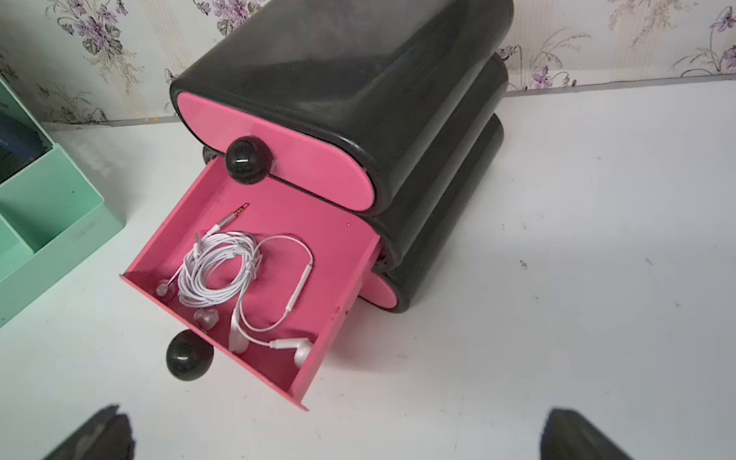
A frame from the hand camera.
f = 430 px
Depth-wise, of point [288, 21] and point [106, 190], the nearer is point [288, 21].
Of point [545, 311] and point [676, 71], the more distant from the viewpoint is point [676, 71].
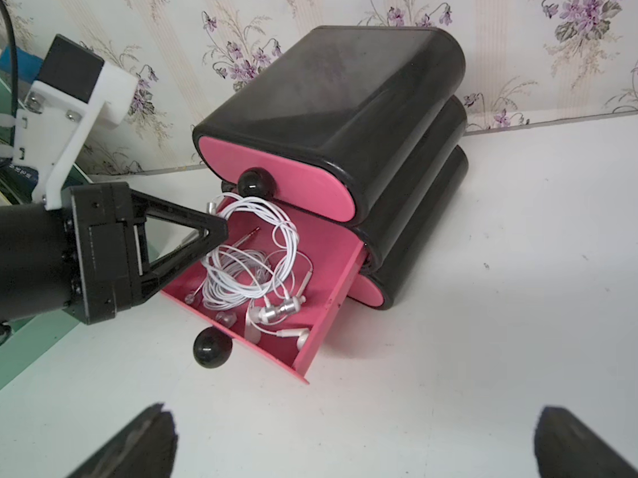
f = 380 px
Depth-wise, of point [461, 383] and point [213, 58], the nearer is point [461, 383].
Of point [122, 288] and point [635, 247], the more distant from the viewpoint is point [635, 247].
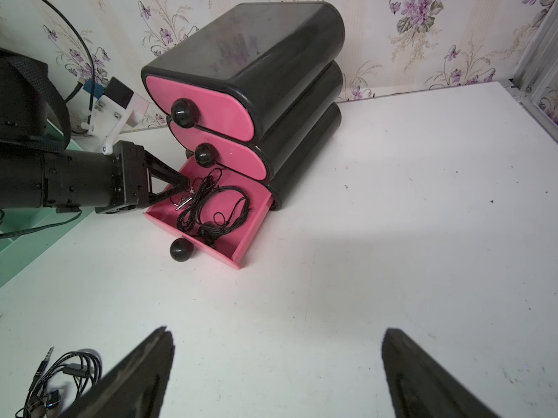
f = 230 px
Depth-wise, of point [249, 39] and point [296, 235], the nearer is point [249, 39].
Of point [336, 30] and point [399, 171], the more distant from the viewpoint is point [399, 171].
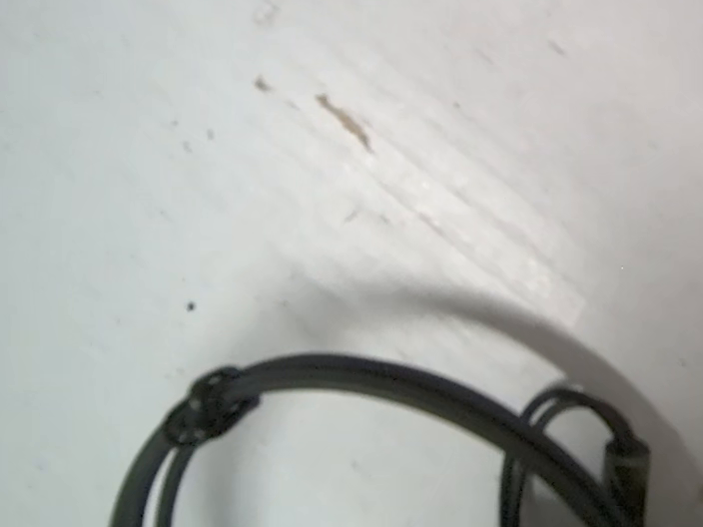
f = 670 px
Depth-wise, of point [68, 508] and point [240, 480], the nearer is point [240, 480].
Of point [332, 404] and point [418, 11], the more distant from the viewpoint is point [332, 404].
